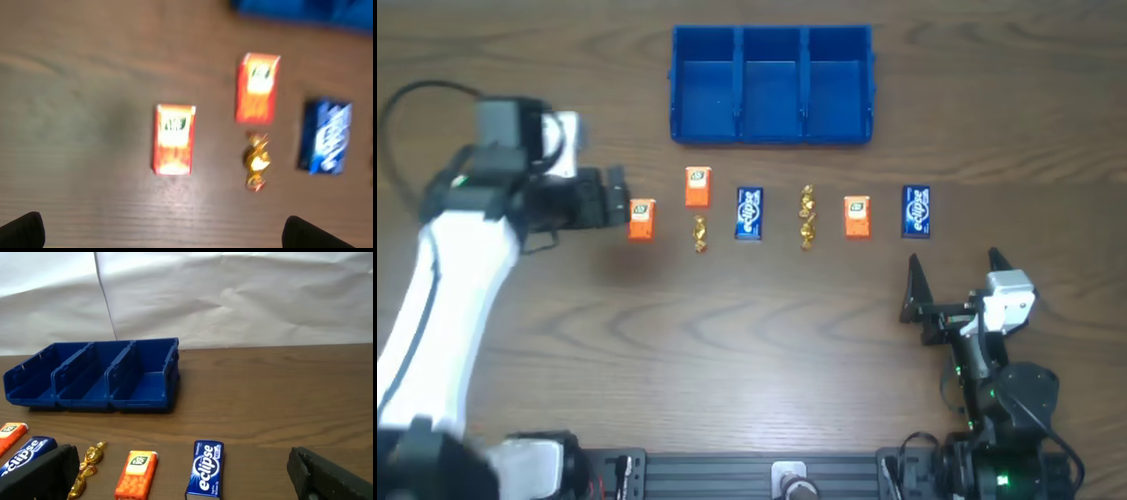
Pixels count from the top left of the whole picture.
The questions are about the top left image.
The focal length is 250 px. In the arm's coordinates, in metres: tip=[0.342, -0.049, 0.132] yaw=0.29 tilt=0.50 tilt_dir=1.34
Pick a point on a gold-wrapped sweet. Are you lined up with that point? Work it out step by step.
Gold-wrapped sweet: pixel (257, 159)
Going straight down, the gripper lands at: (128, 169)
Offset right in the image ~ 0.129 m
Offset up in the image ~ 0.009 m
Image right, in the arm's axes = (cos(yaw), sin(yaw)) = (cos(0.29), sin(0.29)) = (0.958, 0.286)
Image up, in the arm's axes = (-sin(yaw), cos(yaw)) = (-0.286, 0.958)
Move = offset right * image right + offset up * image up = 0.129 * (0.958, 0.286) + 0.009 * (-0.286, 0.958) = (0.121, 0.046) m
New position = tip + move = (0.342, -0.049) + (0.121, 0.046) = (0.463, -0.003) m
Distance to move = sqrt(0.121**2 + 0.046**2) = 0.129 m
Lined up (within 0.02 m)? 0.129 >= 0.02, so no
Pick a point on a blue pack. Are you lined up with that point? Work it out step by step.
Blue pack: pixel (326, 137)
Going straight down, the gripper lands at: (128, 169)
Offset right in the image ~ 0.190 m
Offset up in the image ~ 0.032 m
Image right, in the arm's axes = (cos(yaw), sin(yaw)) = (cos(0.29), sin(0.29)) = (0.958, 0.286)
Image up, in the arm's axes = (-sin(yaw), cos(yaw)) = (-0.286, 0.958)
Move = offset right * image right + offset up * image up = 0.190 * (0.958, 0.286) + 0.032 * (-0.286, 0.958) = (0.173, 0.085) m
New position = tip + move = (0.342, -0.049) + (0.173, 0.085) = (0.515, 0.036) m
Distance to move = sqrt(0.173**2 + 0.085**2) = 0.193 m
Lined up (within 0.02 m)? 0.193 >= 0.02, so no
